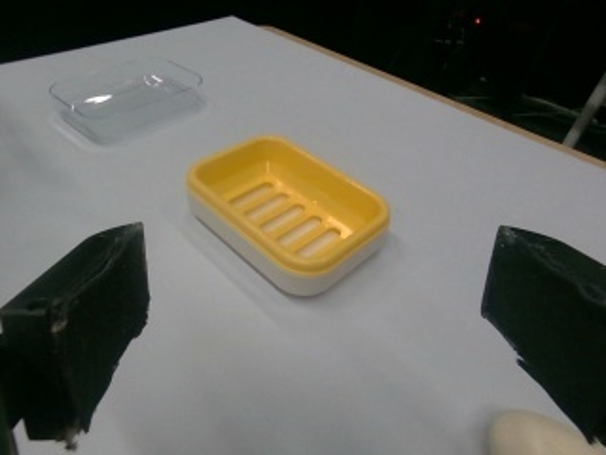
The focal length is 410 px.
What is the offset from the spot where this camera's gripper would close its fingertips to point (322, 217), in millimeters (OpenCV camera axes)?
(13, -14, 194)

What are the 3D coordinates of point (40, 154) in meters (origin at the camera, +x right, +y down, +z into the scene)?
(-0.229, -0.064, 0.341)

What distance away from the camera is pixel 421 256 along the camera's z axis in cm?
30.2

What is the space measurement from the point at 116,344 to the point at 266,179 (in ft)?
0.866

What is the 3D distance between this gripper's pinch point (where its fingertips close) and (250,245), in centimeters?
14.4

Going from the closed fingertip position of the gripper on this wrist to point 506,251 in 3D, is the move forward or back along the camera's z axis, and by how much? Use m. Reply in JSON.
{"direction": "back", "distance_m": 0.030}

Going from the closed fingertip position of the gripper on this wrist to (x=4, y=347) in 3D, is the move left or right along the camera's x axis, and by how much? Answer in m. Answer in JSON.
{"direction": "left", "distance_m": 0.045}

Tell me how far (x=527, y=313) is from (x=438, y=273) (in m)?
0.219

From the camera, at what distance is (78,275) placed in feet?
0.216

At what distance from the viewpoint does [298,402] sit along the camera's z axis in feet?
0.696

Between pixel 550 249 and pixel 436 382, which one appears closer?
pixel 550 249

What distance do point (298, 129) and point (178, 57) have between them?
225 mm

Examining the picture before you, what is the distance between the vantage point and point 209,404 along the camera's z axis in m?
0.205

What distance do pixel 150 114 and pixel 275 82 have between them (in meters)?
0.161

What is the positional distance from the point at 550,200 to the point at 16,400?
40.7 cm

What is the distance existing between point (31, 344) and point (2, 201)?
30.4cm

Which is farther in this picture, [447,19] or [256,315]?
[447,19]

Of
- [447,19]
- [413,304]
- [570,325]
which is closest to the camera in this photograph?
[570,325]

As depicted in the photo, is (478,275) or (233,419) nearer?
(233,419)

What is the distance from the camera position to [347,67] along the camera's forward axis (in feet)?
1.814

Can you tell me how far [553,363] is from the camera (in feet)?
0.243

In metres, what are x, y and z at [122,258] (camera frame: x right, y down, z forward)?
(-0.034, 0.006, 0.074)

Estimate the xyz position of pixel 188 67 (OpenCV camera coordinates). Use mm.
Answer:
(-144, -201, 507)

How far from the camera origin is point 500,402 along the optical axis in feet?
0.744

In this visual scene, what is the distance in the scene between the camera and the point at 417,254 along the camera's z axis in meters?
0.303

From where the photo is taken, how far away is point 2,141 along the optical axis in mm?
349

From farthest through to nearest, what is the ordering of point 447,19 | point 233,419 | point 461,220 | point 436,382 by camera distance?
point 447,19 > point 461,220 > point 436,382 > point 233,419
